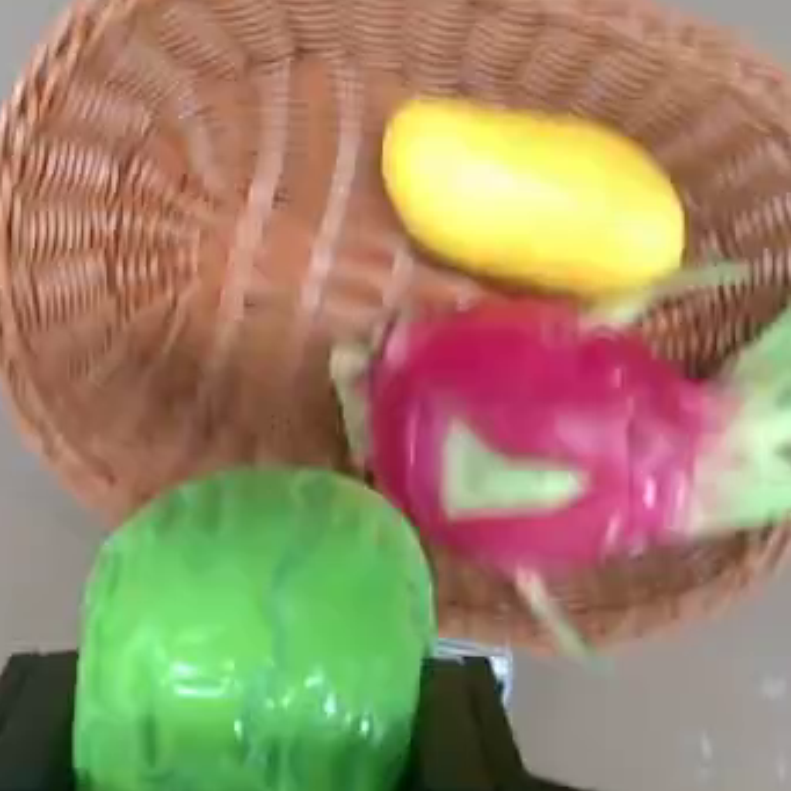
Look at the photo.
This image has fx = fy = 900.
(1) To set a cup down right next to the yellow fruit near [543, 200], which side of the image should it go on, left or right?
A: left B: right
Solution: B
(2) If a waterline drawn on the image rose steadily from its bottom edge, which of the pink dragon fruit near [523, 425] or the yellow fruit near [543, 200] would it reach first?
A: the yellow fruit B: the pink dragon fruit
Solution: B
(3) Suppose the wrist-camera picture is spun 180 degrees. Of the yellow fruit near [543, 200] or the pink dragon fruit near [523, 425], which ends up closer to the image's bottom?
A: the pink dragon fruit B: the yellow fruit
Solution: B
